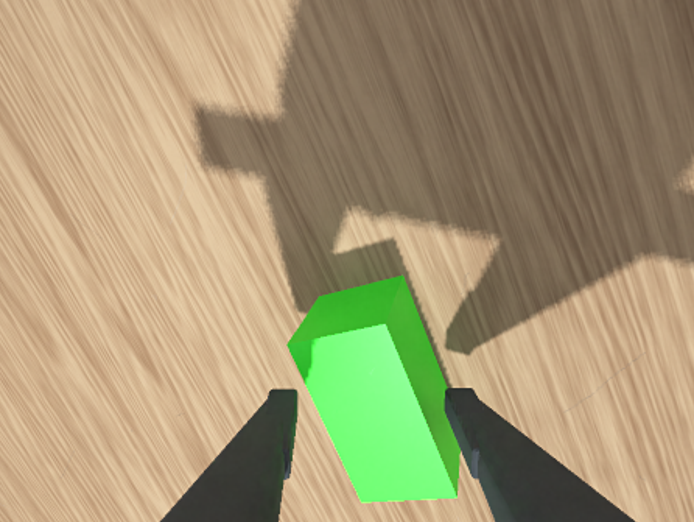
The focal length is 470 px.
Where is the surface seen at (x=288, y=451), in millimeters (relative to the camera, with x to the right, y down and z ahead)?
(-13, 42, 106)

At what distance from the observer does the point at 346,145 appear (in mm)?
130

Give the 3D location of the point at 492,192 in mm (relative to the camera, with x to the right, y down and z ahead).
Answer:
(38, -18, 125)

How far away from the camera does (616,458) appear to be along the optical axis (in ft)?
0.484

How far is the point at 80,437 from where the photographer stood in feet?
0.718

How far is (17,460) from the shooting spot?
0.242m

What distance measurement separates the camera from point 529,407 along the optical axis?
0.148 metres

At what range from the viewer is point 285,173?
13.8 centimetres

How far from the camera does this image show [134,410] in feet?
0.657

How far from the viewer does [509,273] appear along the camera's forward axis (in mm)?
133

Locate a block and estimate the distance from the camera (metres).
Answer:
(378, 391), 0.126 metres
